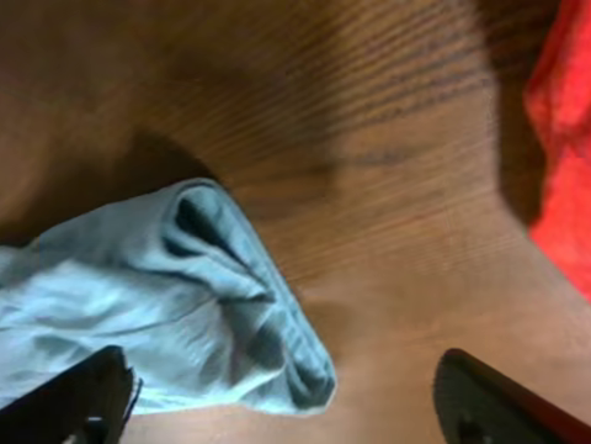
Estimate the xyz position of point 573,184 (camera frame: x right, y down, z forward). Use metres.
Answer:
(0.069, -0.009, 0.102)

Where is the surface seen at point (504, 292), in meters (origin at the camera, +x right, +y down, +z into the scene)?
(0.073, 0.025, 0.143)

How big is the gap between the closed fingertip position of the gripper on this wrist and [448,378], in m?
0.04

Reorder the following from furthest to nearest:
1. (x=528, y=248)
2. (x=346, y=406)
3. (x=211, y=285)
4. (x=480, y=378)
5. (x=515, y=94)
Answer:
1. (x=346, y=406)
2. (x=211, y=285)
3. (x=528, y=248)
4. (x=515, y=94)
5. (x=480, y=378)

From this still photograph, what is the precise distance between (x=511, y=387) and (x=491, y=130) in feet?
0.24

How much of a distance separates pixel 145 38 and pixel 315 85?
2.35 inches

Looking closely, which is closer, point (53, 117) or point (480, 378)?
point (480, 378)

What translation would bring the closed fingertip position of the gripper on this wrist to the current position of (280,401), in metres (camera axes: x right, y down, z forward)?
(-0.003, 0.040, 0.071)

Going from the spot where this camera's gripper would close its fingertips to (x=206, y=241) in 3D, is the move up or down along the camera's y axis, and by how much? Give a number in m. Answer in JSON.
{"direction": "up", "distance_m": 0.027}

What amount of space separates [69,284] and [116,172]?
4.9 cm

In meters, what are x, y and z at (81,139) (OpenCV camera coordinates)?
(-0.088, -0.034, 0.161)

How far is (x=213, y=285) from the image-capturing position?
0.15 metres

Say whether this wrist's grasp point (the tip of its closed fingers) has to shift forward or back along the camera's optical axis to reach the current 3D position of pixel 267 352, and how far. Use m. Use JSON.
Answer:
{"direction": "forward", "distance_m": 0.059}

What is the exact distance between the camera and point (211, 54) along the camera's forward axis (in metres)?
0.13

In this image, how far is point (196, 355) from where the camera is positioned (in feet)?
0.47

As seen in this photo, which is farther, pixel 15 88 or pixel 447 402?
pixel 15 88

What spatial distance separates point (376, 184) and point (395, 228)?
18 mm

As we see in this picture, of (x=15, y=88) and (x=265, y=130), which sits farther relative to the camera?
(x=15, y=88)

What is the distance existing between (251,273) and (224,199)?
32 mm

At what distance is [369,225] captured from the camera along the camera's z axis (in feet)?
0.47

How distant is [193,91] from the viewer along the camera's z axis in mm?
136

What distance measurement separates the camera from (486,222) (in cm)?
13.1

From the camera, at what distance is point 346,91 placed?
12.2 centimetres

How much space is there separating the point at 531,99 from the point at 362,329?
4.29 inches

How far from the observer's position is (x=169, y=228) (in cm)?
14.4

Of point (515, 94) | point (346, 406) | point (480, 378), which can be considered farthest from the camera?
point (346, 406)

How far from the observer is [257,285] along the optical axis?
159 mm
